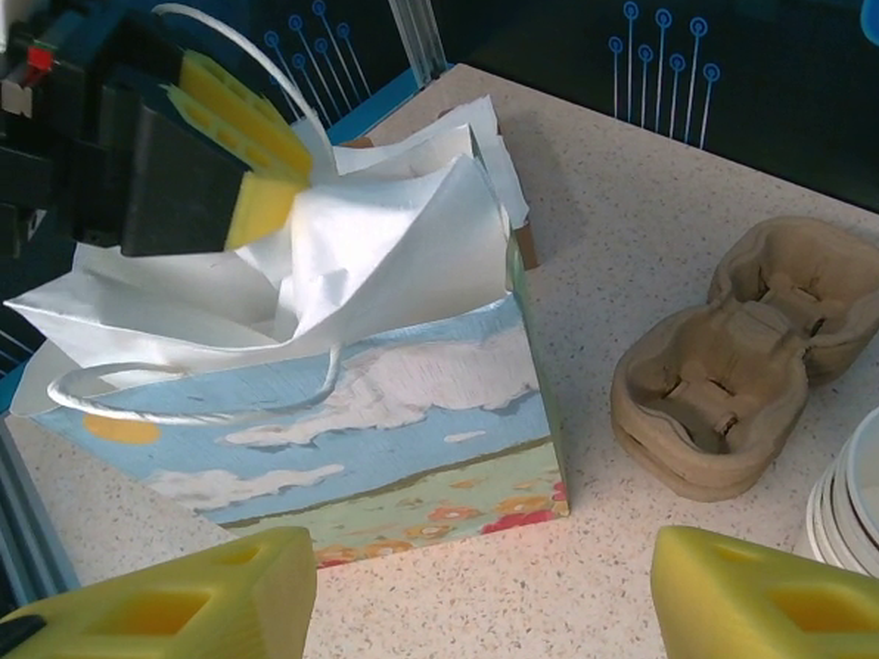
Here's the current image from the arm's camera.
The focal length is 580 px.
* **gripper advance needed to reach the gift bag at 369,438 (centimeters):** 16.1
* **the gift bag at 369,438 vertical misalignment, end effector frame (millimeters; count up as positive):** -94
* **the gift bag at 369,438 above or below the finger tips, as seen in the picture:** above
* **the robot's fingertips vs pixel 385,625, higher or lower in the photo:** higher
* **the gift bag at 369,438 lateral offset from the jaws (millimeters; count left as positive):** 53
